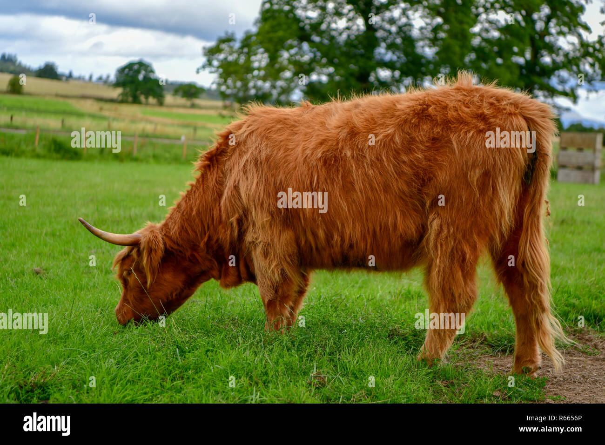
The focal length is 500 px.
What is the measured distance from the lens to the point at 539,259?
3736 millimetres

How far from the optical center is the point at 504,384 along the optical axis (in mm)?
3734

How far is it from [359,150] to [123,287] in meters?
2.42

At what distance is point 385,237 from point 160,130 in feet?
75.1

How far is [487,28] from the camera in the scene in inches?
885

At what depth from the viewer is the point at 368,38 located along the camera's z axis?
66.8ft

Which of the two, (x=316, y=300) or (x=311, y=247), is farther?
(x=316, y=300)

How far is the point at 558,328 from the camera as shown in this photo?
410 cm

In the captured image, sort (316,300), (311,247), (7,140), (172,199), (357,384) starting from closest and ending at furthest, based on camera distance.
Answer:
(357,384)
(311,247)
(316,300)
(172,199)
(7,140)

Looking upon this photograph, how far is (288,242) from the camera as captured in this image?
4066 millimetres

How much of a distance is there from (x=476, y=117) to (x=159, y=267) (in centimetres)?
286

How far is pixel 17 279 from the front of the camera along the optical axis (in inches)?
206

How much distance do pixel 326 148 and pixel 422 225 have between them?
95 centimetres

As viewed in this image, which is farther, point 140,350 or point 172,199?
point 172,199

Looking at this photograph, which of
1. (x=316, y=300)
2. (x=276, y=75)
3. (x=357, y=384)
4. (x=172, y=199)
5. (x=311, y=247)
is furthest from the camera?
(x=276, y=75)

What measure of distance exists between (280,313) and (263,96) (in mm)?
18314

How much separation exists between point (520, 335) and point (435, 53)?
1859cm

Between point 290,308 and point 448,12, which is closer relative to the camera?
point 290,308

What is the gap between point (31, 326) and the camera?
400 centimetres

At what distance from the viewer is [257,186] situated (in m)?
4.11

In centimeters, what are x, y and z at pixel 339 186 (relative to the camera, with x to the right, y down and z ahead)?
(29, -28, 384)

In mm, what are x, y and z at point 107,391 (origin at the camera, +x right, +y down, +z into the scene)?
(-1204, 1046, 3104)

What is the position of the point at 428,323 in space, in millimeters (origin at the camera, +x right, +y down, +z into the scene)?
(980, 784, 3906)
